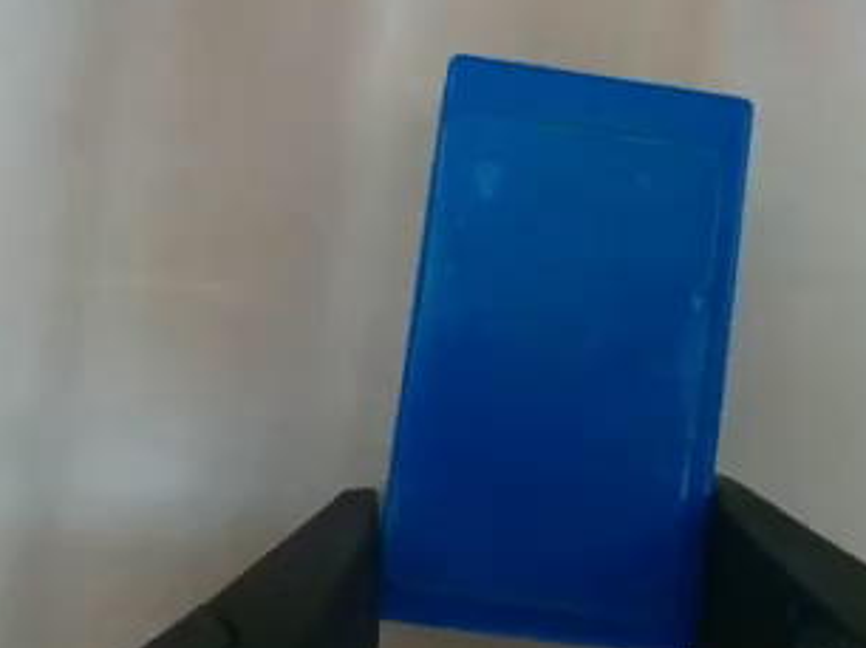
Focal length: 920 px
Estimate the actual length of the blue block. Give it in millimetres.
=> 62 millimeters.
